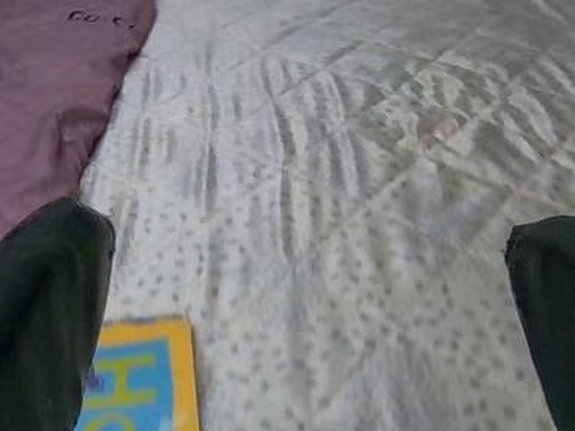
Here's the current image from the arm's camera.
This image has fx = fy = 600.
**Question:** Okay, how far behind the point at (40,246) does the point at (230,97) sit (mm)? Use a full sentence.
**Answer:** Measured from the camera, the point at (230,97) sits behind the point at (40,246) by 609 mm.

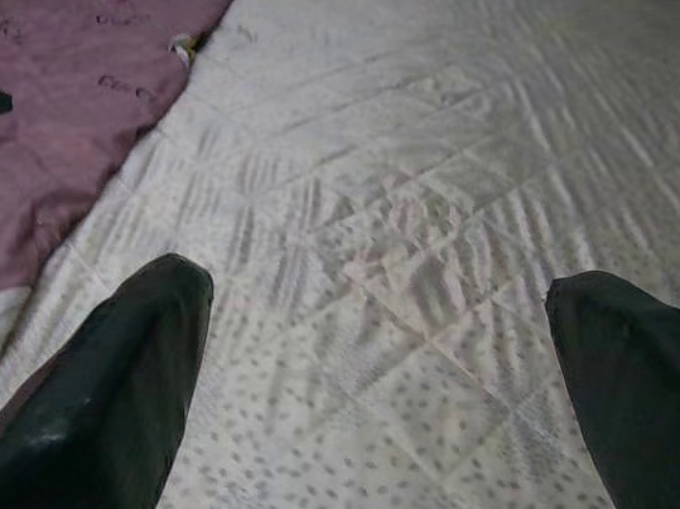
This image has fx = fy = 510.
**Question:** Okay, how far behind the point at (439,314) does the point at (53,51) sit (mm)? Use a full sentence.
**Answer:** Measured from the camera, the point at (53,51) sits behind the point at (439,314) by 301 mm.

